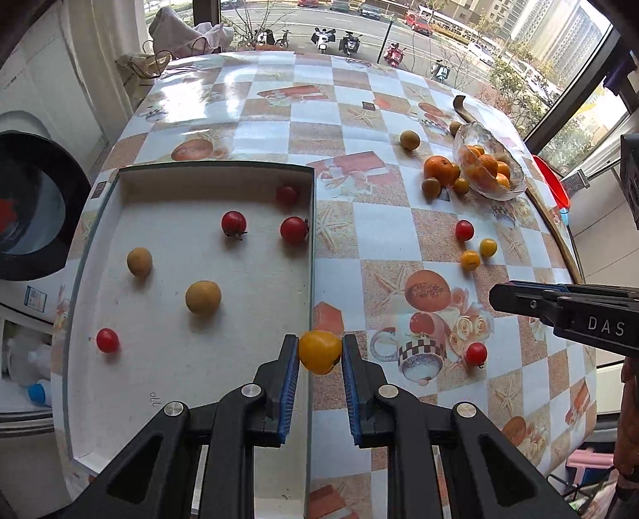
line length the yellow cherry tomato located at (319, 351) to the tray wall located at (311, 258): 8.7 centimetres
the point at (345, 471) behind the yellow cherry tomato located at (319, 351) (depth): 4.3 centimetres
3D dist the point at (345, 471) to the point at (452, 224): 27.5 centimetres
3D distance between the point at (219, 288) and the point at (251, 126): 21.5 centimetres
